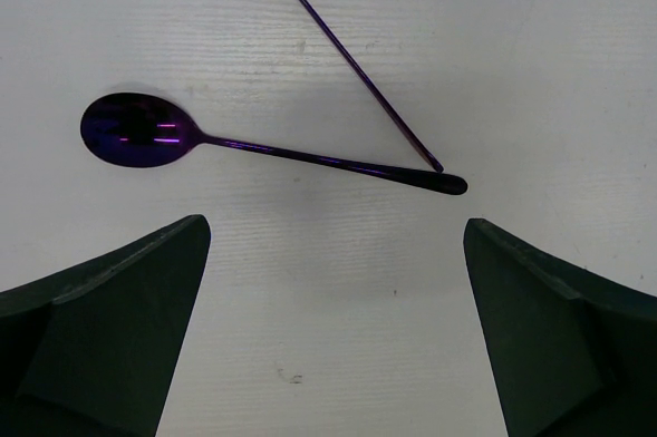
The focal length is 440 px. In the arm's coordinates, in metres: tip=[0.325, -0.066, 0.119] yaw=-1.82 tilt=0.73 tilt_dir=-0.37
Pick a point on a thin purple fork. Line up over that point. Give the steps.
Thin purple fork: pixel (324, 26)
Spot straight below the gripper: (323, 178)
Gap right in the image ≈ 0.000 m
Gap up in the image ≈ 0.084 m
Image right, in the arm's axes = (cos(yaw), sin(yaw)) = (cos(-1.82), sin(-1.82)) = (-0.247, -0.969)
Image up, in the arm's axes = (-sin(yaw), cos(yaw)) = (0.969, -0.247)
Move = gap right * image right + gap up * image up = 0.000 * (-0.247, -0.969) + 0.084 * (0.969, -0.247) = (0.081, -0.021) m
Target = tip + move = (0.325, -0.066) + (0.081, -0.021) = (0.406, -0.087) m
Distance to move = sqrt(0.081^2 + (-0.021)^2) = 0.084 m
Already lined up (within 0.02 m)? 0.084 >= 0.02, so no
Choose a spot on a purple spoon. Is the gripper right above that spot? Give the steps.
Purple spoon: pixel (139, 130)
Spot straight below the gripper: (323, 178)
Gap right in the image ≈ -0.092 m
Gap up in the image ≈ 0.029 m
Image right, in the arm's axes = (cos(yaw), sin(yaw)) = (cos(-1.82), sin(-1.82)) = (-0.247, -0.969)
Image up, in the arm's axes = (-sin(yaw), cos(yaw)) = (0.969, -0.247)
Move = gap right * image right + gap up * image up = -0.092 * (-0.247, -0.969) + 0.029 * (0.969, -0.247) = (0.051, 0.082) m
Target = tip + move = (0.325, -0.066) + (0.051, 0.082) = (0.376, 0.016) m
Distance to move = sqrt(0.051^2 + 0.082^2) = 0.097 m
Lined up (within 0.02 m)? 0.097 >= 0.02, so no
